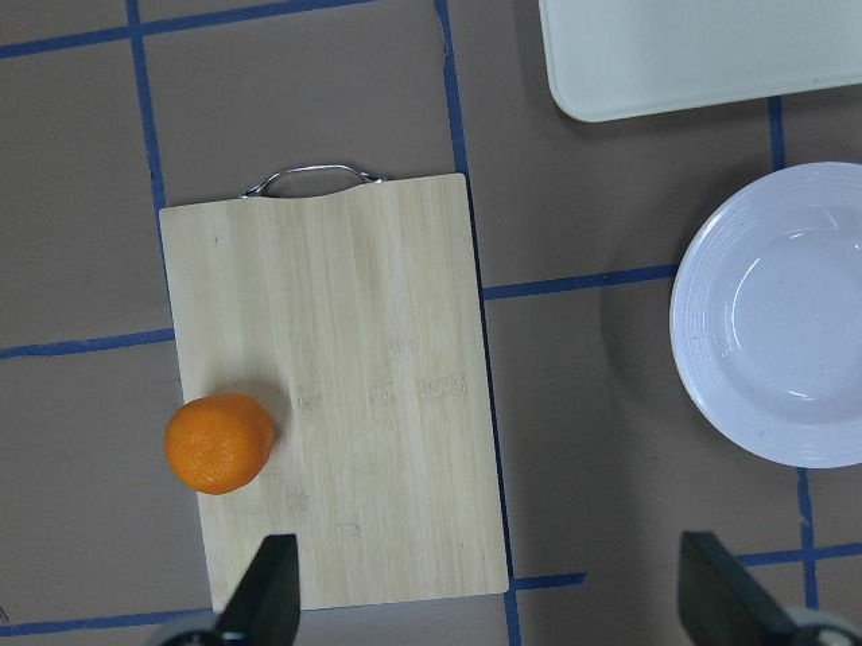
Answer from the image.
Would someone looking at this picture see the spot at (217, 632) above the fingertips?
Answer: No.
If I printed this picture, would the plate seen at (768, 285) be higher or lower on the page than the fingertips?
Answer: Higher.
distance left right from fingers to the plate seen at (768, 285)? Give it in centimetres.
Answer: Right: 24.1 centimetres.
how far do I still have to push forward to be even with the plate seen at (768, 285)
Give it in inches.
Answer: 12.9 inches.
